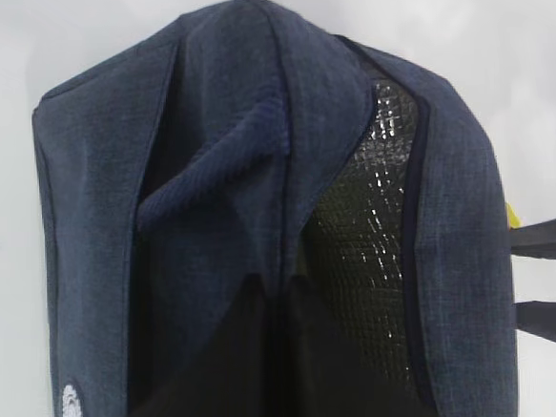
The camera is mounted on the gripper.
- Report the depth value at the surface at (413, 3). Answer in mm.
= 434
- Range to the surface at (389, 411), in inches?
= 2.6
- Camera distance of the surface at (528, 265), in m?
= 0.455
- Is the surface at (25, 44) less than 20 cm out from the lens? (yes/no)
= No
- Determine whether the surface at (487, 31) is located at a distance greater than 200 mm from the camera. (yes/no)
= Yes
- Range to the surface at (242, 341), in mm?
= 86
